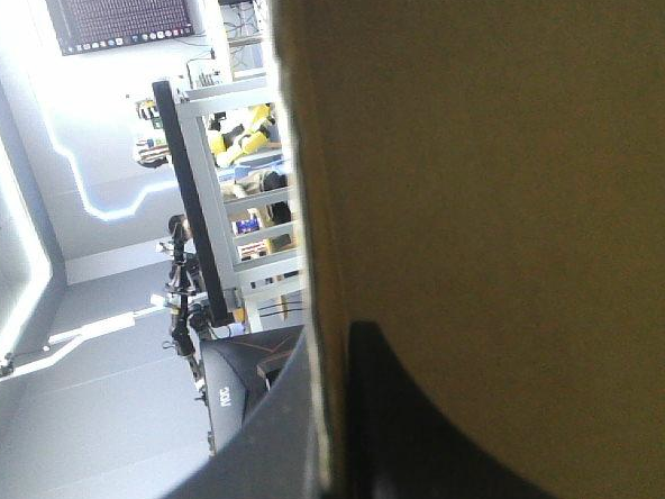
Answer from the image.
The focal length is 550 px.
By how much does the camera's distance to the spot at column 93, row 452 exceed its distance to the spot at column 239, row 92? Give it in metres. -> 2.05 m
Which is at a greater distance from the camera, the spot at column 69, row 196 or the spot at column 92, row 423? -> the spot at column 69, row 196
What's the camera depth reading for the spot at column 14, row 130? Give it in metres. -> 4.72 m
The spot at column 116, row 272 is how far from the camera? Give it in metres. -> 5.43 m
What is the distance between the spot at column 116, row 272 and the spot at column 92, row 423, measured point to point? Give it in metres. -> 1.80 m
